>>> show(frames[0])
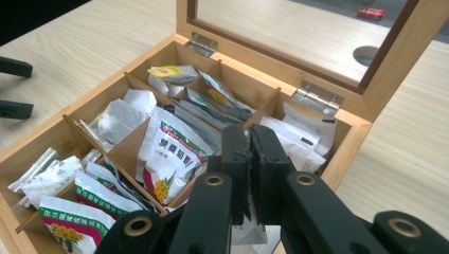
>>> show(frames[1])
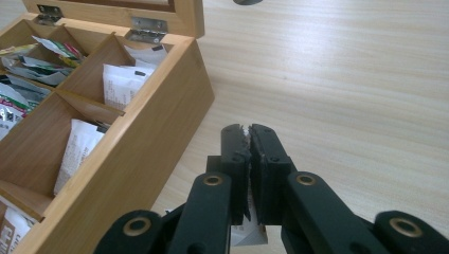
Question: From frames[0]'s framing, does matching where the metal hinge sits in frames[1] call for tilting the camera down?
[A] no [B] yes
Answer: [B]

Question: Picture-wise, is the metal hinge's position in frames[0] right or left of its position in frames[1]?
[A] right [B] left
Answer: [A]

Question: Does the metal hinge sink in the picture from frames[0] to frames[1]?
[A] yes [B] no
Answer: [B]

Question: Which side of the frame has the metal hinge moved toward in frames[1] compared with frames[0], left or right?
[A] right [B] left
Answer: [B]

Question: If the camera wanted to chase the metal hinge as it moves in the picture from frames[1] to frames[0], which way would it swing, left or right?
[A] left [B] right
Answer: [B]

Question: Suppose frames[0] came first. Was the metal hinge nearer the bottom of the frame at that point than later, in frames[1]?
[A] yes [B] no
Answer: [A]

